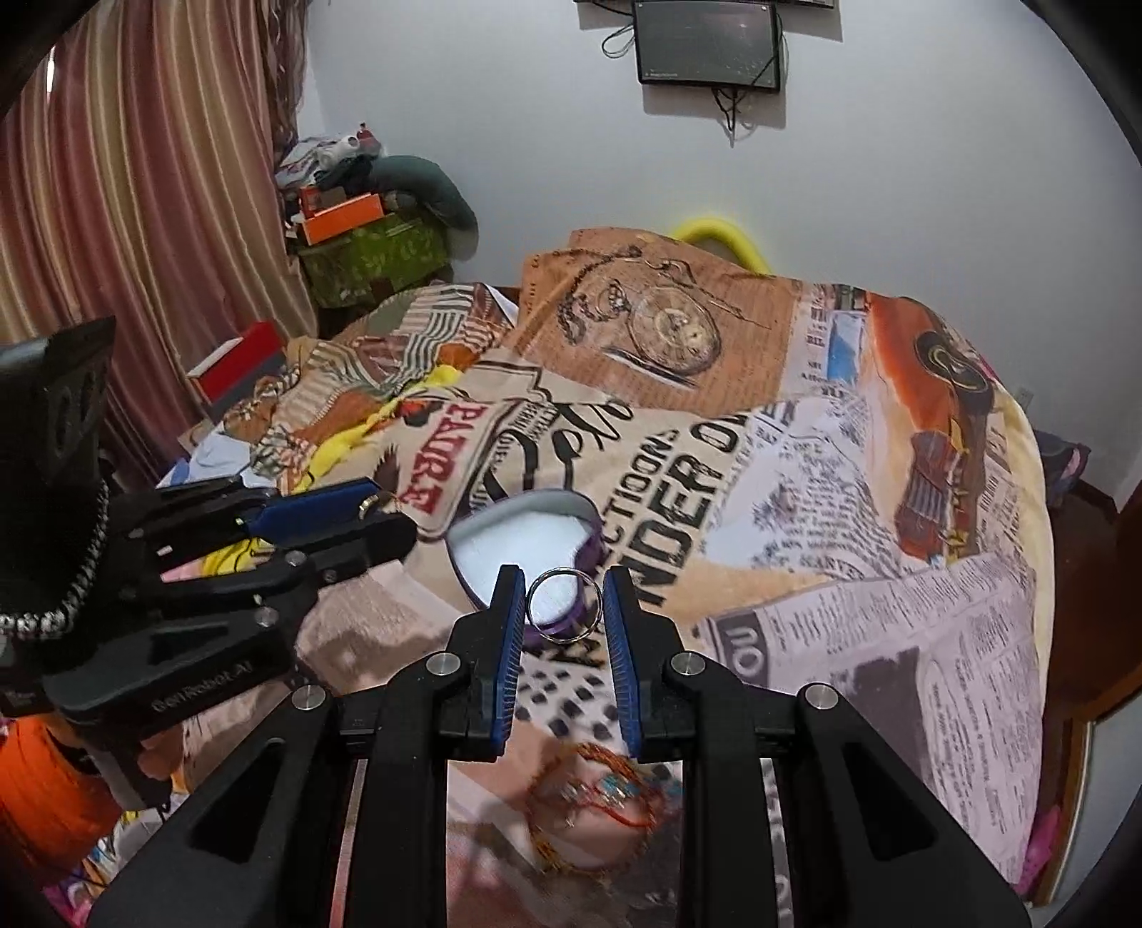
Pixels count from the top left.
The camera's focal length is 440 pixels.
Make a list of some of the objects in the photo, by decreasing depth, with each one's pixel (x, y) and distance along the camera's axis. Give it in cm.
1. green storage box: [369, 263]; 131.8 cm
2. orange box: [326, 224]; 116.2 cm
3. yellow curved tube: [694, 231]; 115.4 cm
4. red box: [262, 340]; 98.6 cm
5. patterned blanket: [325, 389]; 79.4 cm
6. patterned blanket: [831, 483]; 30.0 cm
7. purple heart-shaped box: [592, 553]; 27.6 cm
8. beaded bracelet: [624, 794]; 15.6 cm

